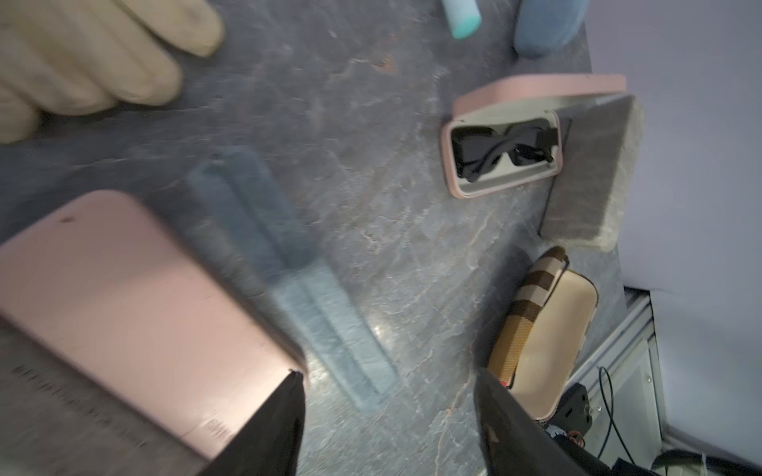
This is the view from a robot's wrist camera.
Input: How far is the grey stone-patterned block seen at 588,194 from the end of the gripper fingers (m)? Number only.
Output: 0.304
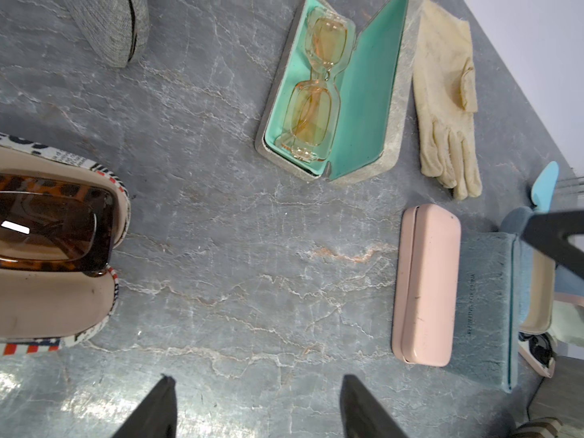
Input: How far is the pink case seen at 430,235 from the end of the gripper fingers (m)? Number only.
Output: 0.280
